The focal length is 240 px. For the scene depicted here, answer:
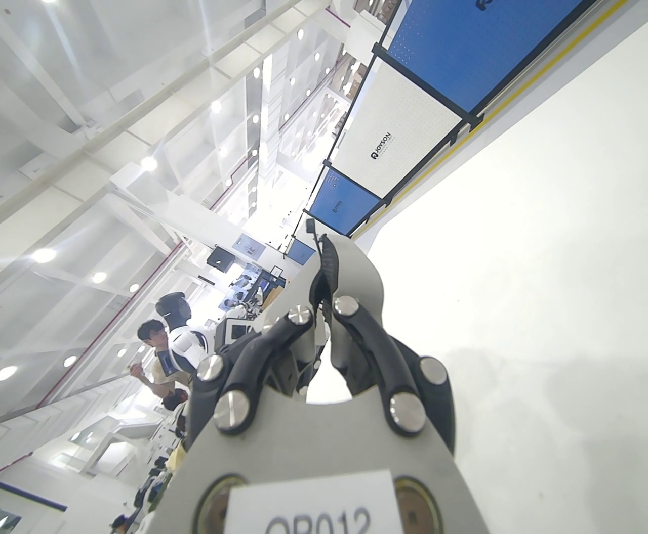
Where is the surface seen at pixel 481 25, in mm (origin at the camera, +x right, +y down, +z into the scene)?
(1034, -1547, 1524)

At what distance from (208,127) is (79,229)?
3.694 m

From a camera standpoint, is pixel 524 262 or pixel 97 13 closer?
pixel 524 262

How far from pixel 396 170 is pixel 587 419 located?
9.347ft

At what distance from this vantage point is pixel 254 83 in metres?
6.427

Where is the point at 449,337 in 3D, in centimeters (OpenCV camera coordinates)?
(13.2, 8.9, 24.5)

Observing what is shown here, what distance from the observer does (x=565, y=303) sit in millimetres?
167

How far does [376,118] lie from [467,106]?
30.71 inches

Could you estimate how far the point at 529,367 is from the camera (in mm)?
165

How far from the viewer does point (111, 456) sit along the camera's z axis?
4368 mm

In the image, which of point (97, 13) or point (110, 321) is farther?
point (110, 321)

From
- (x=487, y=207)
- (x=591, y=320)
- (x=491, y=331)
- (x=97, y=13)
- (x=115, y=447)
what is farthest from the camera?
(x=115, y=447)

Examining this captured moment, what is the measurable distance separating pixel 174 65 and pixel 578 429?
7.578 m

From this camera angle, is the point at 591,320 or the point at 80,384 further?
the point at 80,384

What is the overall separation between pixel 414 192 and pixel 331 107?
6691mm

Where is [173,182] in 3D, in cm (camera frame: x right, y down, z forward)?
(-391.0, -185.2, 575.4)

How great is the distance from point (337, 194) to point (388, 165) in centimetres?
93.7

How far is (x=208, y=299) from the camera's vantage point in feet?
20.696

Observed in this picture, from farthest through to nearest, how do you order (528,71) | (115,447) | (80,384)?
(80,384) → (115,447) → (528,71)

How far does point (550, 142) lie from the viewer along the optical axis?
263 millimetres

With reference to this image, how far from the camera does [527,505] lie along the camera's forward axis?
127 millimetres

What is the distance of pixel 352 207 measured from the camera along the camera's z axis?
136.92 inches

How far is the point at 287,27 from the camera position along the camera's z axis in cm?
606.4
